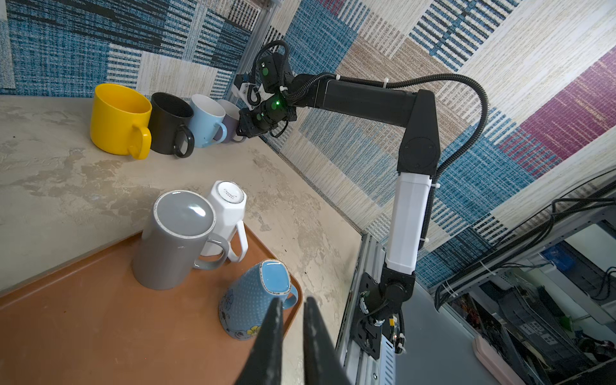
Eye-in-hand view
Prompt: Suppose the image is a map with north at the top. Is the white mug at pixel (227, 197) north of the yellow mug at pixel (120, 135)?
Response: no

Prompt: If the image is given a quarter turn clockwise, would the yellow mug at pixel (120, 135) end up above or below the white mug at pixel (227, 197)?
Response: above

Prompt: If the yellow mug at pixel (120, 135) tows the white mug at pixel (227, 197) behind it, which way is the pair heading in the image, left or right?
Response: left

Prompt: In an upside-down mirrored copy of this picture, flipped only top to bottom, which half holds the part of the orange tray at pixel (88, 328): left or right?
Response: left

